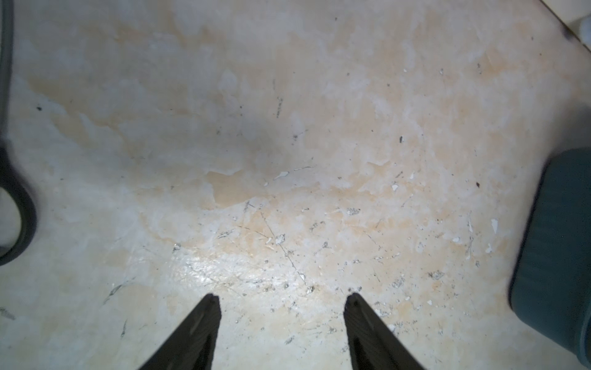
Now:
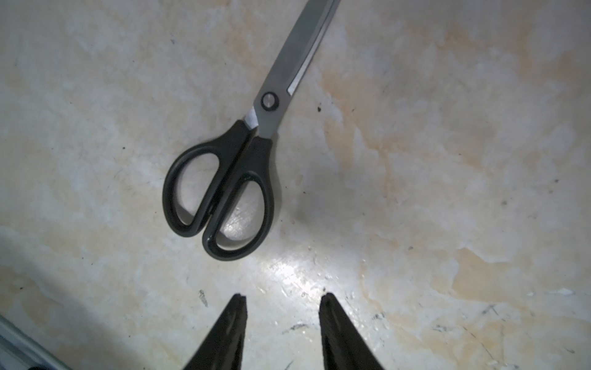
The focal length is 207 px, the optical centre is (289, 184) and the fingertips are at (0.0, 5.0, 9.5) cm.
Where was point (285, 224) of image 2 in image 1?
[58, 211]
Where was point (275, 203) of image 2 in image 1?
[35, 200]
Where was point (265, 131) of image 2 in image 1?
out of view
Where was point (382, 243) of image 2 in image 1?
[149, 193]
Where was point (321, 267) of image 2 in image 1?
[109, 232]
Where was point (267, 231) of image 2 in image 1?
[34, 231]
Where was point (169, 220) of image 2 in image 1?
out of view
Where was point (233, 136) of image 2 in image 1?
out of view
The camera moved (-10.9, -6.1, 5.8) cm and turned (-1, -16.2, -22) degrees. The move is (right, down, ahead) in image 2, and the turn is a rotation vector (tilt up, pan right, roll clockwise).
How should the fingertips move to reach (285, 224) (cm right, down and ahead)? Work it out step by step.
In image 1: (58, 211)
Lens distortion: small
Without the rotation = (58, 211) rotated by (1, 16.2, 22) degrees = (164, 142)
Disparity in x = 164 − 285 = -121 px
Pixels from centre = 164 − 289 = -125 px
Depth = (focal length × move right − pixels from centre × move ahead) / disparity = (207 × (-10.9) − (-125) × 5.8) / (-121) = (-2256.3 − (-725)) / (-121) = -1531.3 / (-121) = 12.7 cm
Right of the camera ≈ -0.2 cm
Down from the camera ≈ 2.3 cm
Offset = (right, down, depth) − fingertips = (-0.2, 2.3, 12.7) − (0.0, 5.0, 9.5) = (-0.2, -2.7, 3.2) cm
Between the fingers? no
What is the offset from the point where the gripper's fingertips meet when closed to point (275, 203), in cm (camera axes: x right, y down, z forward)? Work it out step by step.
In image 1: (35, 200)
Lens distortion: small
Without the rotation = (35, 200) rotated by (1, 16.2, 22) degrees = (154, 128)
Disparity in x = 154 − 275 = -121 px
Pixels from centre = 154 − 289 = -135 px
Depth = (focal length × move right − pixels from centre × move ahead) / disparity = (207 × (-10.9) − (-135) × 5.8) / (-121) = (-2256.3 − (-783)) / (-121) = -1473.3 / (-121) = 12.2 cm
Right of the camera = (x − centre x) × depth / focal length = (275 − 289) × 12.2 / 207 = -0.8 cm
Down from the camera = (y − centre y) × depth / focal length = (203 − 184) × 12.2 / 207 = 1.1 cm
Offset = (right, down, depth) − fingertips = (-0.8, 1.1, 12.2) − (0.0, 5.0, 9.5) = (-0.8, -3.9, 2.7) cm
Between the fingers? no
